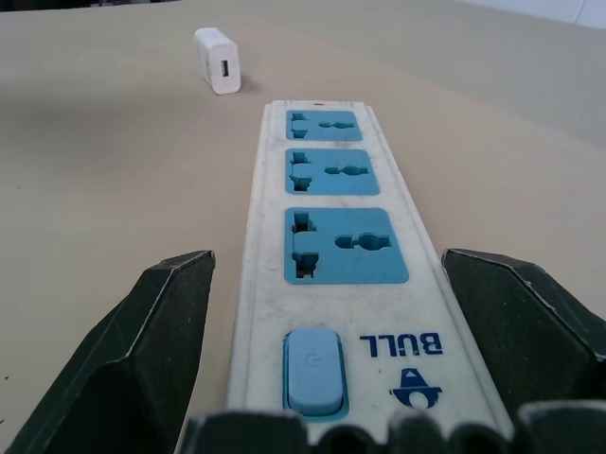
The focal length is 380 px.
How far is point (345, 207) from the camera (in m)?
0.12
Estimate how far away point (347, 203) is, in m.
0.12
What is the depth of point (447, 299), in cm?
9.0
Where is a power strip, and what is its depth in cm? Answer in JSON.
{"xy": [352, 335], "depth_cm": 8.1}
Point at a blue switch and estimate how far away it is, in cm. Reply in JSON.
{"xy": [314, 377], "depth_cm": 7.1}
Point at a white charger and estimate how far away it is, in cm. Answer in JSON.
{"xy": [215, 49], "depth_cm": 26.4}
